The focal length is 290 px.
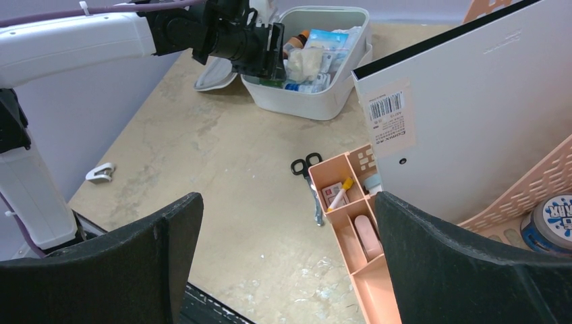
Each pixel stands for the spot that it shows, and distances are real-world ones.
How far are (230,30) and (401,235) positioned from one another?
0.440 m

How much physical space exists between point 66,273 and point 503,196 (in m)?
0.372

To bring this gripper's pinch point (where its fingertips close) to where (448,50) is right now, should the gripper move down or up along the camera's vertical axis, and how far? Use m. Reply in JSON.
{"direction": "up", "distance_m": 0.107}

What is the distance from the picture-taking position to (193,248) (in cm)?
13.7

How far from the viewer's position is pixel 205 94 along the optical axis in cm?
78.6

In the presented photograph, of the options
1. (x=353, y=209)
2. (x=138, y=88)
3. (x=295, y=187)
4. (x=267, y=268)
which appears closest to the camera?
(x=353, y=209)

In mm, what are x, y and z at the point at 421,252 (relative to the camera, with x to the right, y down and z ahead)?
(44, 29, 98)

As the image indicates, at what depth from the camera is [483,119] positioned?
0.283 metres

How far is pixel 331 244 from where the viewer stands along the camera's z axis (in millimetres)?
486

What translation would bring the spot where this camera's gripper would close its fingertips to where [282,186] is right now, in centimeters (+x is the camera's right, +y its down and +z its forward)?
(-1.6, 2.3, 42.0)

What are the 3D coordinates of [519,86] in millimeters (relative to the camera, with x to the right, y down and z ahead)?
(209, -74, 265)

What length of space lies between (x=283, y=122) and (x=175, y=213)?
0.548 meters

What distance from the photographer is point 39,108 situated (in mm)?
680

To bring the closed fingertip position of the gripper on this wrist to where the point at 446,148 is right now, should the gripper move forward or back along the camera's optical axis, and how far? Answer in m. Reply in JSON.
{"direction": "forward", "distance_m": 0.150}

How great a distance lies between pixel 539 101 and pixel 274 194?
0.413 m

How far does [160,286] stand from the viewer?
0.102 m

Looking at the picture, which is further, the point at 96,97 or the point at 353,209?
the point at 96,97

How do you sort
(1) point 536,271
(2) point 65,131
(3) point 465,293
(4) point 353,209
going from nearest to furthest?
(1) point 536,271 → (3) point 465,293 → (4) point 353,209 → (2) point 65,131

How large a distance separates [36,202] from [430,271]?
1.741 ft

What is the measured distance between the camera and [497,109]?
0.278 meters

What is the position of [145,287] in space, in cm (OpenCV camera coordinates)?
(-4.6, 3.8, 9.1)

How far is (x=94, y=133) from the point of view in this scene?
0.795 metres

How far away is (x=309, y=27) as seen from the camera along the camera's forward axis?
2.360 ft

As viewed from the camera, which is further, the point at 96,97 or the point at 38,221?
the point at 96,97

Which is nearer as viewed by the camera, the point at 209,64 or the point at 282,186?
the point at 282,186

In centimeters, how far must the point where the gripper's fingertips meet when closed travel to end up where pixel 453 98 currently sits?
20.0

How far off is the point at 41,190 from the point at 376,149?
0.469 metres
